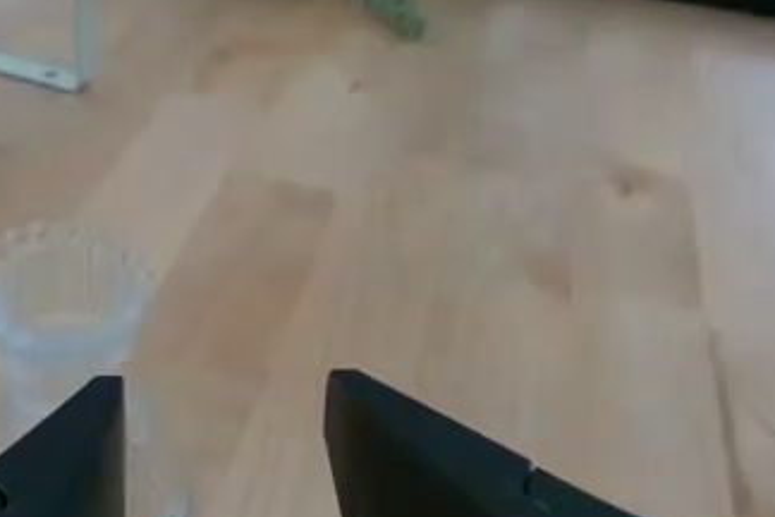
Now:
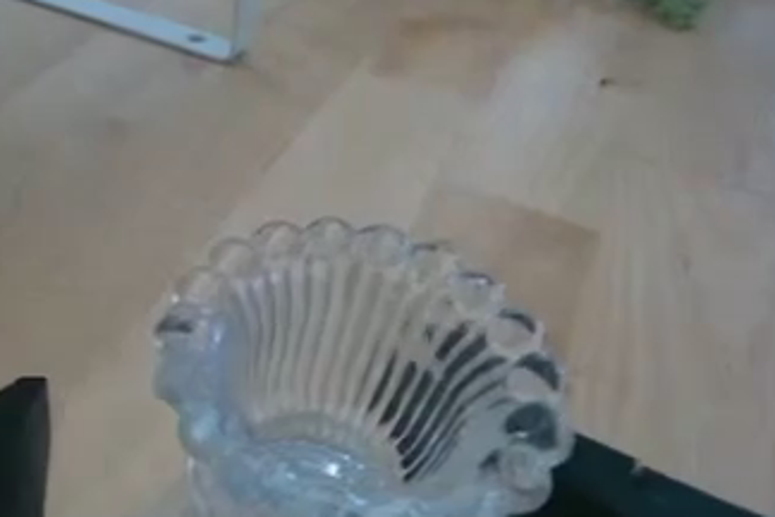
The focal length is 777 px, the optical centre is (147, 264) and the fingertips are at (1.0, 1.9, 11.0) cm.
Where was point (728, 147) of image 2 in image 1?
[433, 129]
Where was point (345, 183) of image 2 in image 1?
[165, 178]
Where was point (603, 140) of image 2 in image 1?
[349, 129]
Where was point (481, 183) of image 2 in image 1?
[263, 170]
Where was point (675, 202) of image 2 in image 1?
[392, 171]
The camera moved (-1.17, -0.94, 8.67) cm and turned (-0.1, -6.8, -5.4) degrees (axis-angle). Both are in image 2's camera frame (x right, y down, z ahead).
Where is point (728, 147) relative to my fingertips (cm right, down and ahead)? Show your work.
In image 1: (433, 129)
Lens distortion: small
Without the rotation = (433, 129) rotated by (0.1, 6.8, 5.4) degrees = (555, 154)
Parallax in x = 555 - 728 = -173 px
Pixels from centre = 555 - 147 = 408 px
Depth = (focal length × move right - pixels from centre × move ahead) / parallax = (777 × (-1.17) - 408 × 8.67) / (-173) = (-909.09 - 3537.36) / (-173) = -4446.45 / (-173) = 25.7 cm
Right of the camera ≈ 19.5 cm
Down from the camera ≈ -3.9 cm
From the fingertips = (right, down, depth) - fingertips = (19.5, -3.9, 25.7) - (1.0, 1.9, 11.0) = (18.5, -5.8, 14.7) cm
Is that point where the fingertips would close? no
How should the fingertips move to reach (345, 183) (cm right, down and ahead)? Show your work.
In image 1: (165, 178)
Lens distortion: small
Without the rotation = (165, 178) rotated by (0.1, 6.8, 5.4) degrees = (266, 182)
Parallax in x = 266 - 345 = -79 px
Pixels from centre = 266 - 147 = 119 px
Depth = (focal length × move right - pixels from centre × move ahead) / parallax = (777 × (-1.17) - 119 × 8.67) / (-79) = (-909.09 - 1031.73) / (-79) = -1940.82 / (-79) = 24.6 cm
Right of the camera = (x - centre x) × depth / focal length = (345 - 147) × 24.6 / 777 = 6.3 cm
Down from the camera = (y - centre y) × depth / focal length = (183 - 264) × 24.6 / 777 = -2.6 cm
From the fingertips = (right, down, depth) - fingertips = (6.3, -2.6, 24.6) - (1.0, 1.9, 11.0) = (5.3, -4.5, 13.6) cm
Is that point where the fingertips would close? no
